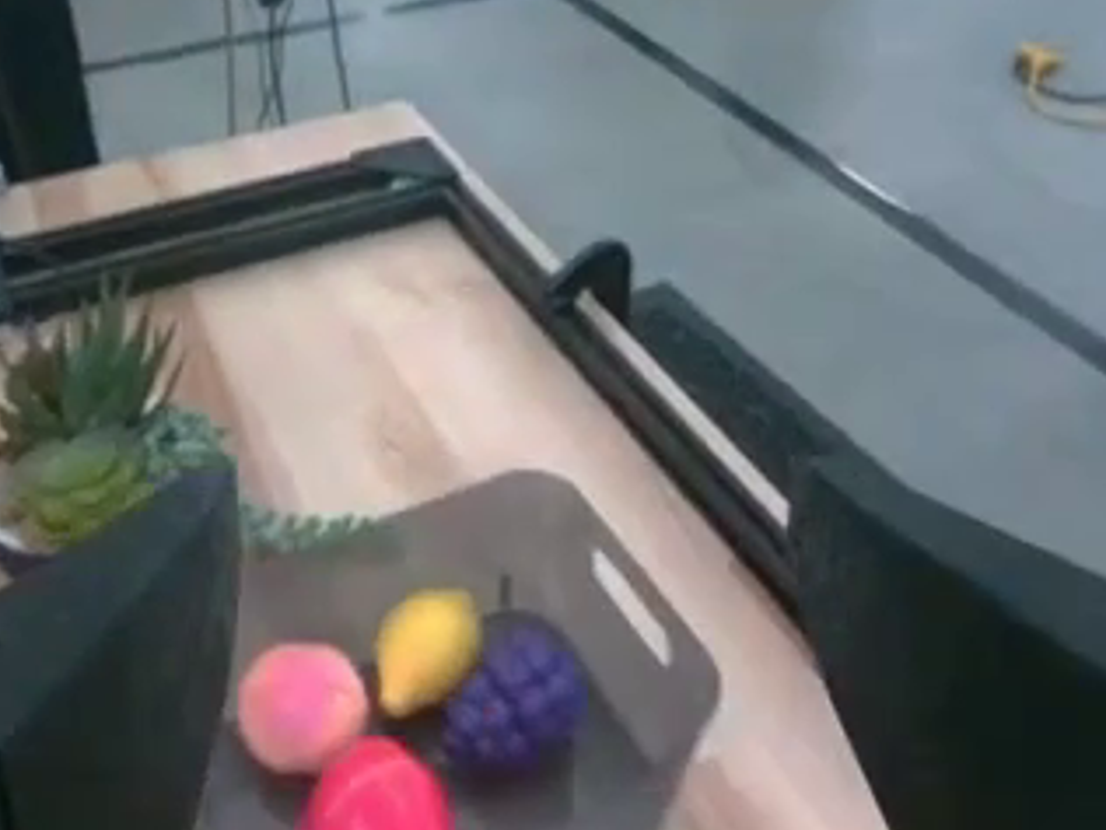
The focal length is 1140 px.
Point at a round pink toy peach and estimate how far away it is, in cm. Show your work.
Position in the image: (302, 691)
Opposite edges: (301, 646), (301, 772)
Apparent span = 772 - 646 = 126 px
True span ~ 4.8 cm
Depth = focal length * true span / apparent span = 1140 * 4.8 / 126 = 43.4 cm
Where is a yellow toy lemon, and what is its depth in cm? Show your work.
Position in the image: (432, 628)
Opposite edges: (428, 593), (428, 705)
Apparent span = 705 - 593 = 112 px
True span ~ 4.5 cm
Depth = focal length * true span / apparent span = 1140 * 4.5 / 112 = 45.8 cm
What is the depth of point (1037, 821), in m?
0.071
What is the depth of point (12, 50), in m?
1.044
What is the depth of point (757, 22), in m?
3.216
